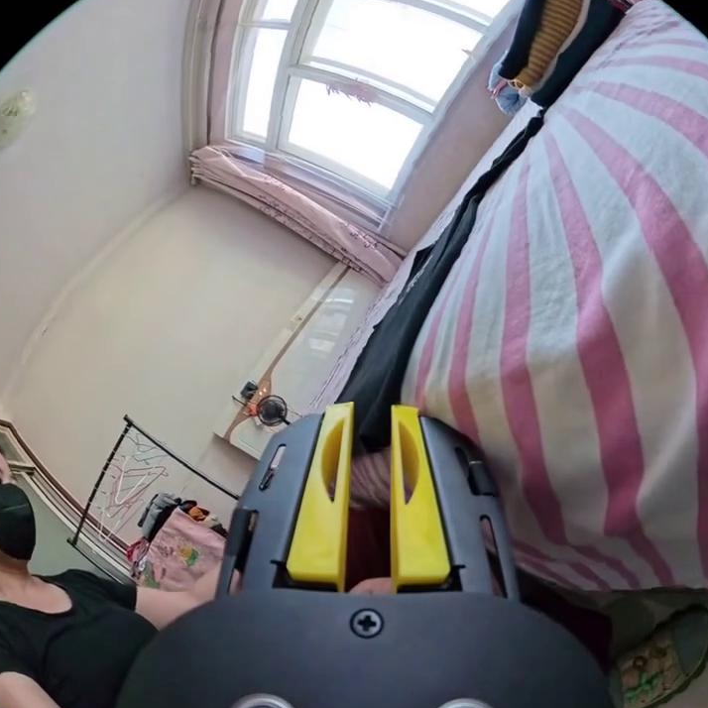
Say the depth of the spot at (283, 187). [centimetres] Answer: 228.0 centimetres
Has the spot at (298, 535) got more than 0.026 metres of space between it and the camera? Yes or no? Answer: yes
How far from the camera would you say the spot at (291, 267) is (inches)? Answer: 99.2 inches
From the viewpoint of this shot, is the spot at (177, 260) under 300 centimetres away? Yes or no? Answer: yes
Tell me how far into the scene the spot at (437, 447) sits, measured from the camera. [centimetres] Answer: 8.7 centimetres
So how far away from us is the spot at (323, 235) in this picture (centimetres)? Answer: 248.0 centimetres
